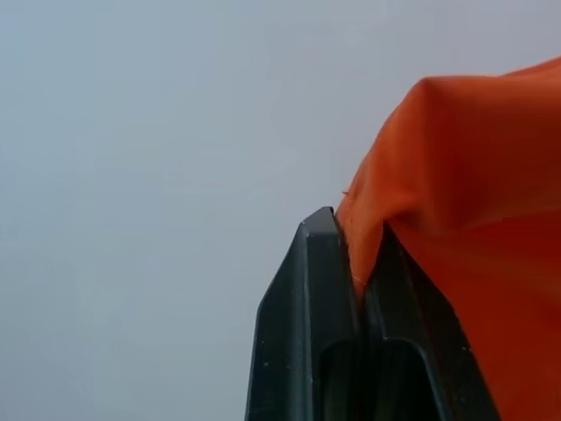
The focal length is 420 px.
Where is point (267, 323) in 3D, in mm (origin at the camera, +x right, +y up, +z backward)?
(-2, -18, -66)

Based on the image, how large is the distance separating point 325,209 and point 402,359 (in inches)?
1.25

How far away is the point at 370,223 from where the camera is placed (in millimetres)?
75

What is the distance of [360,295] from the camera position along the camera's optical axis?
0.227 feet

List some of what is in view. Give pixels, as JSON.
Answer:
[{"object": "orange cloth", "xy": [510, 243]}]

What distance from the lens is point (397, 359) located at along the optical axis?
61 mm

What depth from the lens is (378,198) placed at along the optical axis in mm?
77

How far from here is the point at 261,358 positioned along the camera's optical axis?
0.062 metres

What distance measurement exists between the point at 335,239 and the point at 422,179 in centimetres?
1.9

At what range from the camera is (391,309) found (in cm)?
6.4

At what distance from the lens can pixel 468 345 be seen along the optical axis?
0.201 ft

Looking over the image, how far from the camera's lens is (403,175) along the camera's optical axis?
7.8 cm

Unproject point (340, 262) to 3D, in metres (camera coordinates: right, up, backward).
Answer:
(0.010, -0.009, -0.070)
